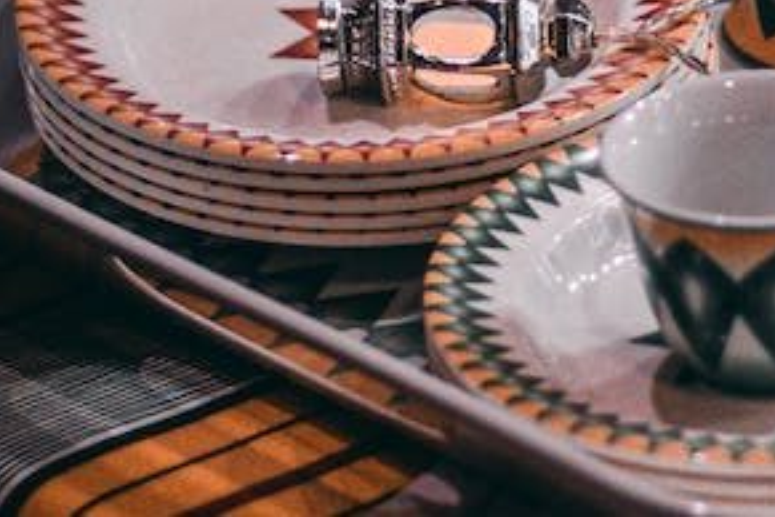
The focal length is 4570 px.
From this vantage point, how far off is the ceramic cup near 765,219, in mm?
761 mm
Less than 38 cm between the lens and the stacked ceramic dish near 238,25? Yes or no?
no
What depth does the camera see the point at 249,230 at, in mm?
821 mm
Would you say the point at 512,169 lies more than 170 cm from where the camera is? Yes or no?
no
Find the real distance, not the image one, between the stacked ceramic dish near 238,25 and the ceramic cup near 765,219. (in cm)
16.6 cm
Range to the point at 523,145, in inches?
32.3 in
